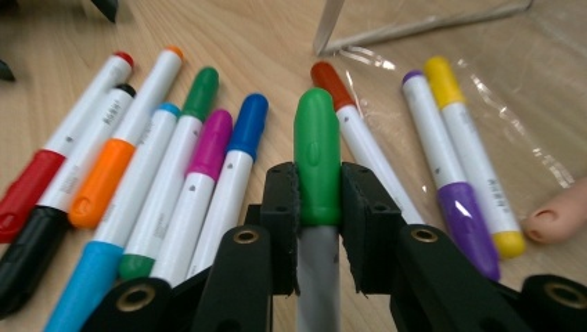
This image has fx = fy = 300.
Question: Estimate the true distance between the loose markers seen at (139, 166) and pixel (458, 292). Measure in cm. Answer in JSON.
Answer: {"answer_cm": 15.0}

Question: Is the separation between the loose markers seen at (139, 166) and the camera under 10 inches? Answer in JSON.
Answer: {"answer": true}

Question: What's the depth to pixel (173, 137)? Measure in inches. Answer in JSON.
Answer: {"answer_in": 6.5}

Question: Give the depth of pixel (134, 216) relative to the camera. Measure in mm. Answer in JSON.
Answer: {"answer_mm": 142}

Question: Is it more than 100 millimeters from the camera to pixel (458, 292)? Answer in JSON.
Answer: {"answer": false}

